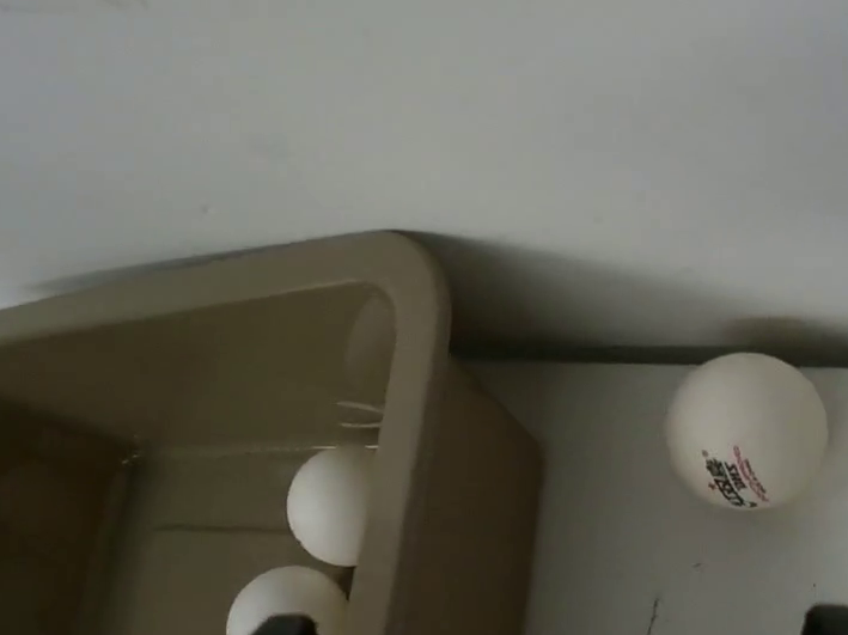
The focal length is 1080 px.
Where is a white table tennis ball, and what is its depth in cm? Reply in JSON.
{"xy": [744, 410], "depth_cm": 26.0}
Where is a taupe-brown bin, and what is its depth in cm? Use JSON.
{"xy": [117, 410], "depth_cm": 44.7}
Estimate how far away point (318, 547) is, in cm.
34.8
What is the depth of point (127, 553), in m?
0.468
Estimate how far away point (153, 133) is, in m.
0.249
